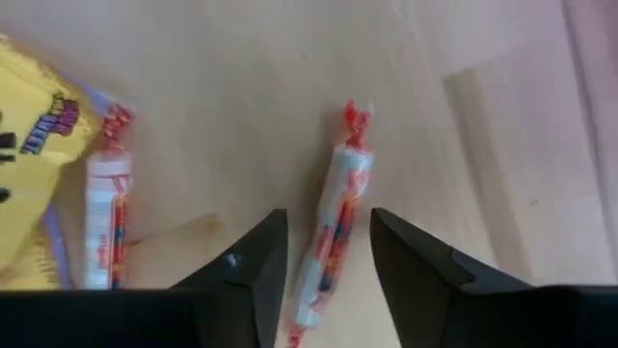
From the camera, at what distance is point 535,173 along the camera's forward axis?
109mm

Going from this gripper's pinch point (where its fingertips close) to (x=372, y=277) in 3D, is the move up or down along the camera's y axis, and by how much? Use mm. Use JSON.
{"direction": "down", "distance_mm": 20}

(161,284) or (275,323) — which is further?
(161,284)

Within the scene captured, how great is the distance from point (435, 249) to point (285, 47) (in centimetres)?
7.1

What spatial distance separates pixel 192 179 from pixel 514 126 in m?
0.109

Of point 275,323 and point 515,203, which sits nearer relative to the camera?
point 275,323

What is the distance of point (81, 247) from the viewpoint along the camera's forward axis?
0.347 ft

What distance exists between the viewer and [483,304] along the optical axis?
0.176ft

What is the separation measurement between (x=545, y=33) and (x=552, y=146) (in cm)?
3.7

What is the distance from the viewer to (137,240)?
106 millimetres

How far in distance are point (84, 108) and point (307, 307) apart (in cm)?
9.8

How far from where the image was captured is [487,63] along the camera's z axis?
0.327 ft

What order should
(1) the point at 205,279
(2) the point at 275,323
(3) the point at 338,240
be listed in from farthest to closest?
(3) the point at 338,240 → (2) the point at 275,323 → (1) the point at 205,279

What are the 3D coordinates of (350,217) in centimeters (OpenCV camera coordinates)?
(1.4, 1.5, 10.6)

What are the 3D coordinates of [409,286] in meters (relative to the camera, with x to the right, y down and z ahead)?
(0.026, 0.030, 0.081)

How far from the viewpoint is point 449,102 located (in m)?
0.102

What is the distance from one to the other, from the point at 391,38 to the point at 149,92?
3.01 inches

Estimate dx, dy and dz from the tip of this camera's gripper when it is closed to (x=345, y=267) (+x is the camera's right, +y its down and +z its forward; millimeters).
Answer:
(3, 16, 4)

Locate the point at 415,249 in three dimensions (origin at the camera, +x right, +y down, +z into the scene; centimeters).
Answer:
(2.7, 1.9, 7.7)

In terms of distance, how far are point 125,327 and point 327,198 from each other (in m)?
0.076

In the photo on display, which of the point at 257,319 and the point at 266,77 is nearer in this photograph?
the point at 257,319

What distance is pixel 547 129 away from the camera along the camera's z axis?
10.5 cm

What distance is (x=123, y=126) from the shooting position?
0.318 feet

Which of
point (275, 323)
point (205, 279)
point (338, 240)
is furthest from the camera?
point (338, 240)

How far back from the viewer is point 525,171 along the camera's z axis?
0.108m

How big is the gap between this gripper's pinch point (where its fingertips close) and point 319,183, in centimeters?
1.7

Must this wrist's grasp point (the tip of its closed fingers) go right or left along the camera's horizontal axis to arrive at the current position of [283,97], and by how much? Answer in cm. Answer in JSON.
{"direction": "left", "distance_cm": 1.8}
